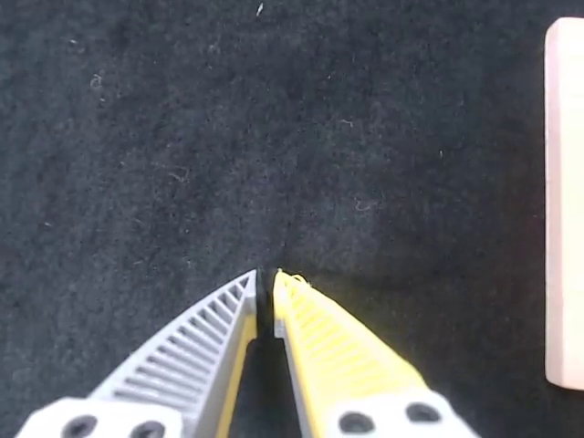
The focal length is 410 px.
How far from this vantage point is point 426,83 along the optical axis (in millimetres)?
139

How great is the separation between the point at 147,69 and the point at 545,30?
0.139 m

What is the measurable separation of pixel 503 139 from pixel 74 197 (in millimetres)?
143

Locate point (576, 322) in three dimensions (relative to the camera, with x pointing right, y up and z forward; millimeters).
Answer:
(90, -33, 127)

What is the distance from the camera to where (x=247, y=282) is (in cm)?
12.0

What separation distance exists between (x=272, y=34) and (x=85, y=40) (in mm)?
66

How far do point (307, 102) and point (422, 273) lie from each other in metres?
0.067

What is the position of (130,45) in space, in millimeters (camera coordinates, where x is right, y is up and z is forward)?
(-53, 59, 147)

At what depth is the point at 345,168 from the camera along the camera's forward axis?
13.5cm

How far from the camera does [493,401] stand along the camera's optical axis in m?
0.126

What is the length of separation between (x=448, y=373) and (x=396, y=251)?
0.130 feet

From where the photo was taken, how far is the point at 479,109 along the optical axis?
0.138 metres

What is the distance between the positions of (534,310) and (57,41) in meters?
0.185

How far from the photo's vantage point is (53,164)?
13.7cm

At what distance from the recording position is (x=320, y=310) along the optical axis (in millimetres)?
106

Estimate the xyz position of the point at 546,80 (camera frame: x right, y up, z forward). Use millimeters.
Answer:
(90, 45, 141)

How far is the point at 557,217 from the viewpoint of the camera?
13.4 cm

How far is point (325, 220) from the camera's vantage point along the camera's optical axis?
0.133m
